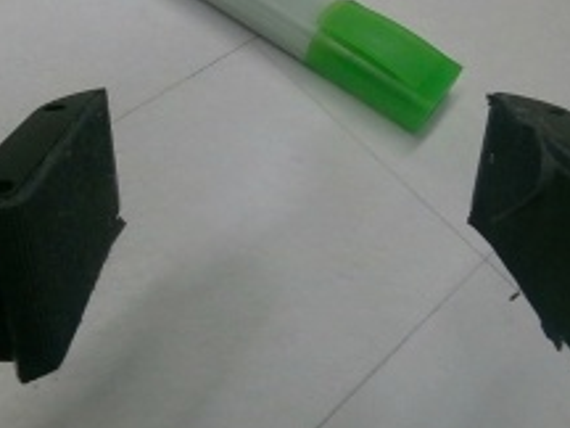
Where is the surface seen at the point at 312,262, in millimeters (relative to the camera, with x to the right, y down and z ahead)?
(7, 12, 143)

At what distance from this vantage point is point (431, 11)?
0.188 meters

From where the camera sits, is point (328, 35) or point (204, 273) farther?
point (328, 35)

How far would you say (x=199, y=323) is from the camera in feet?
0.435

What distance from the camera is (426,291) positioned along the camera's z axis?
0.144 meters

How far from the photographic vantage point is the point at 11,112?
5.94 inches

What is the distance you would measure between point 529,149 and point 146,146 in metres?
0.096

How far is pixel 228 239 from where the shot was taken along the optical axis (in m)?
0.143

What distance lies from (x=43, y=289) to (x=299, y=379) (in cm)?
6.8

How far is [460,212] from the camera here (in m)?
0.155

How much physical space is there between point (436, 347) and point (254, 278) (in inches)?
1.80

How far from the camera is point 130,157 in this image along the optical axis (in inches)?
5.89

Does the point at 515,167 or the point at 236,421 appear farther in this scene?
the point at 236,421

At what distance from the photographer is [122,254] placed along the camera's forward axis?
0.137 meters

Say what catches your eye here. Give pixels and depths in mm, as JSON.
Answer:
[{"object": "highlighter", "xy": [288, 1], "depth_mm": 164}]

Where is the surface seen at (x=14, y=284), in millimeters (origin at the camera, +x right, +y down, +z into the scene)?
(-37, 10, 77)

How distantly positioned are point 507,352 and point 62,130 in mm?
111

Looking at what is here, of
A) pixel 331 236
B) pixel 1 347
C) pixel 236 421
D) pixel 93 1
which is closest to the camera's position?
pixel 1 347
